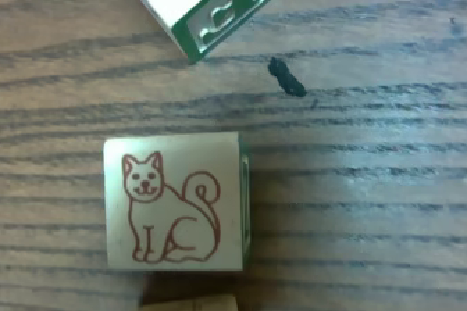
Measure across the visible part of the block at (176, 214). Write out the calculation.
Physical size ≈ 2.9 cm
Edges: (175, 136), (178, 269)
Apparent size = √((178 - 175)² + (269 - 136)²) = 133 px
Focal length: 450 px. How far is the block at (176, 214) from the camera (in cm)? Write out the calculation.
Depth = focal length · physical size / apparent size = 450 · 2.9 / 133 = 9.8 cm
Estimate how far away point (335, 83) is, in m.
0.12
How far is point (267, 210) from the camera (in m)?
0.12
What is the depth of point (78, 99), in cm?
13.5
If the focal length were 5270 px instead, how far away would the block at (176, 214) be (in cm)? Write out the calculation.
Depth = focal length · physical size / apparent size = 5270 · 2.9 / 133 = 114.9 cm
